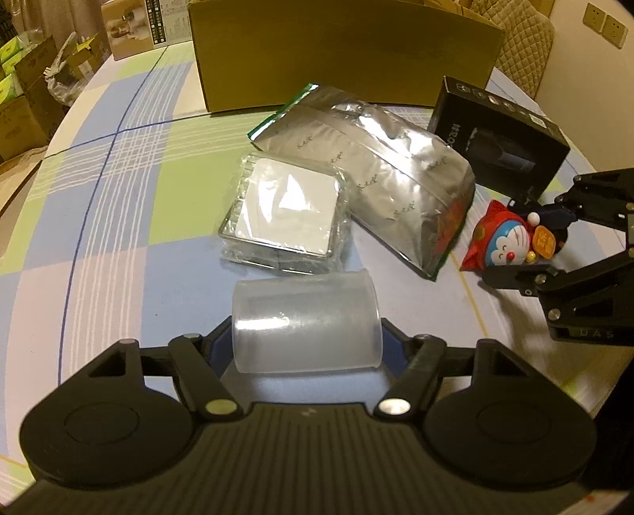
- Tell me if point 105,229 is farther away than point 92,352. Write 1 for yes and 0 for no.
- 1
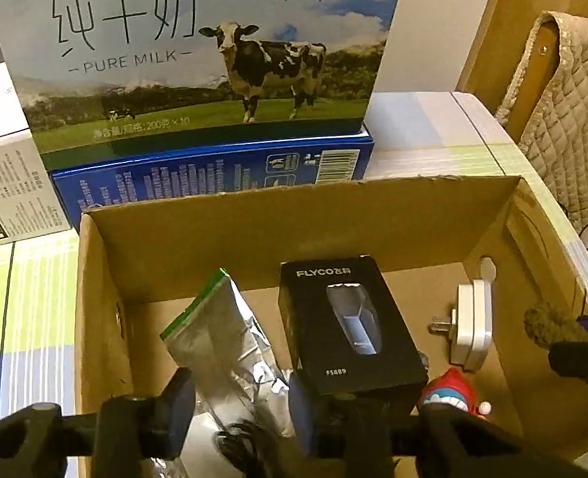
- Tell me if point 175,84 is farther away than point 407,266. Write 1 for yes and 0 for no.
- 0
